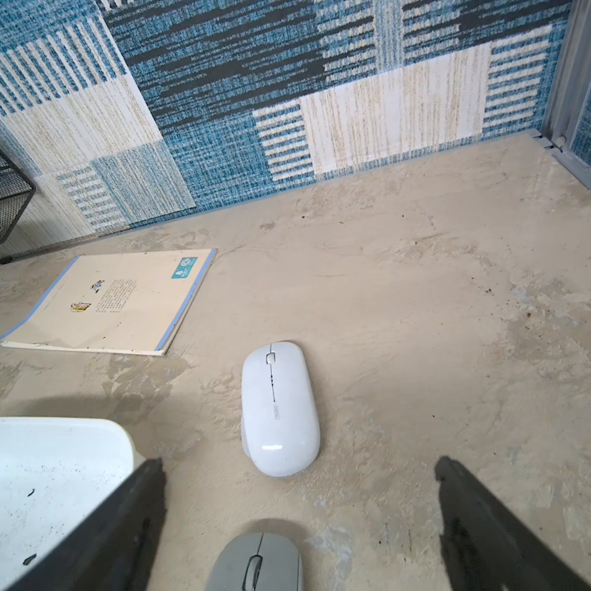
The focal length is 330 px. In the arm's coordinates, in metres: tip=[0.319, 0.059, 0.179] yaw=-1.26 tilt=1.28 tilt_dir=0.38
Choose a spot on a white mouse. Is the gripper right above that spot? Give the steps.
White mouse: at (278, 405)
Spot straight below the gripper: (366, 583)
Gap right in the picture ≈ -0.052 m
Gap up in the picture ≈ 0.100 m
Picture right, in the arm's axes = (cos(yaw), sin(yaw)) = (cos(-1.26), sin(-1.26)) = (0.306, -0.952)
Picture up, in the arm's axes = (-sin(yaw), cos(yaw)) = (0.952, 0.306)
Move = gap right · picture right + gap up · picture up = -0.052 · (0.306, -0.952) + 0.100 · (0.952, 0.306) = (0.079, 0.080) m
Target = tip + move = (0.319, 0.059) + (0.079, 0.080) = (0.398, 0.139) m
Distance to move = √(0.079² + 0.080²) = 0.112 m
Lined up (within 0.02 m)? 0.112 ≥ 0.02, so no
